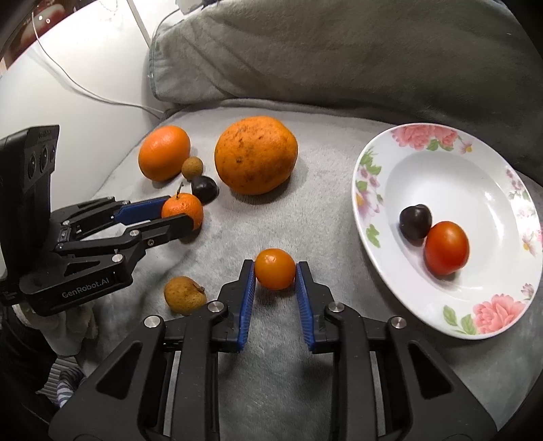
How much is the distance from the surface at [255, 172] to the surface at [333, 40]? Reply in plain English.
They're about 6.5 inches apart.

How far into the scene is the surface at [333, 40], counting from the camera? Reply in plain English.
Maybe 6.0 inches.

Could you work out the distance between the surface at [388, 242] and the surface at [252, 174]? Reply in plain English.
Looks like 4.1 inches.

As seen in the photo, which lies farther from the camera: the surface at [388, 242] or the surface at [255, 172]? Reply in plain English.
The surface at [255, 172] lies farther out.

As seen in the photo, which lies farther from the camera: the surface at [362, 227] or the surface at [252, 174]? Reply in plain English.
It would be the surface at [252, 174].

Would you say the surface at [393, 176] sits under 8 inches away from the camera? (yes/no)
yes

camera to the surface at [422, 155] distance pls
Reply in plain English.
It's about 5.6 inches away.

